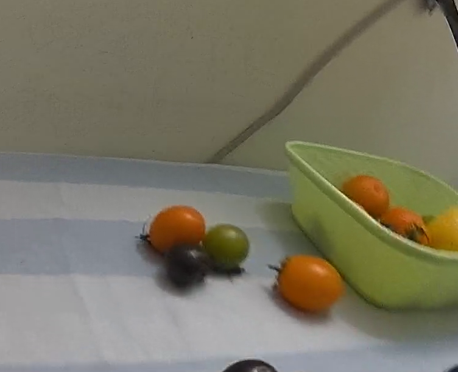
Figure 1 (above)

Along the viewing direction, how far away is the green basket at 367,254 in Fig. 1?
It's roughly 10.3 in from the lens.
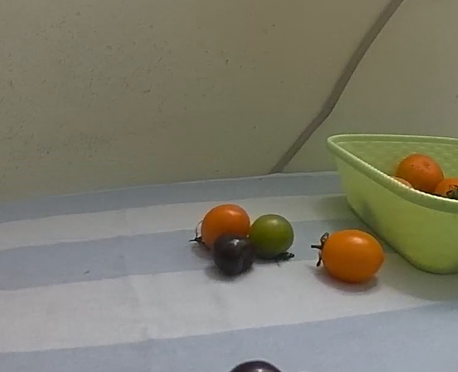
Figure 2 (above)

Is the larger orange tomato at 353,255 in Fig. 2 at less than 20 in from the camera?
yes
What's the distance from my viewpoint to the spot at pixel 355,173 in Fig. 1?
Roughly 15.9 in from the viewpoint.
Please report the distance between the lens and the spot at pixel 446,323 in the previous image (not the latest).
I'd say 10.7 in.
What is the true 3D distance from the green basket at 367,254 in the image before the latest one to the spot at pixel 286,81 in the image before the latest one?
I get 9.2 in.
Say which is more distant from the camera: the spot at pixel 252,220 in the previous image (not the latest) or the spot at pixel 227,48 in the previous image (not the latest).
That would be the spot at pixel 227,48 in the previous image (not the latest).
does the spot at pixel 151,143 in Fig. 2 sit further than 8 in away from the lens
yes
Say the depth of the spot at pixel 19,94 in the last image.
15.5 in, roughly.
